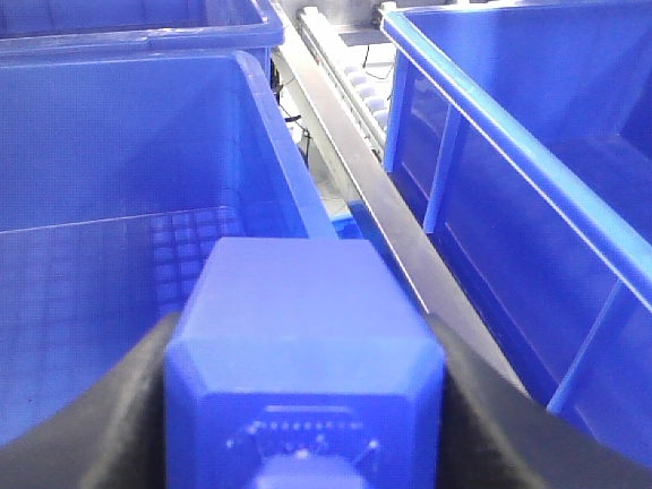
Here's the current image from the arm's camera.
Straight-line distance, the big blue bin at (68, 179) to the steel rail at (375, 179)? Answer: Somewhere around 29.1cm.
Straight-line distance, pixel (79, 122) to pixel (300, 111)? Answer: Somewhere around 31.8cm.
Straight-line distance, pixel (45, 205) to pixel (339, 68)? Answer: Somewhere around 49.6cm.
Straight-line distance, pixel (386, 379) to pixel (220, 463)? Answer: Somewhere around 2.7cm.
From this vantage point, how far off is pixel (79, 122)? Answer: Roughly 44.7cm.
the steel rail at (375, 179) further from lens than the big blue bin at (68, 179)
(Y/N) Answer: Y
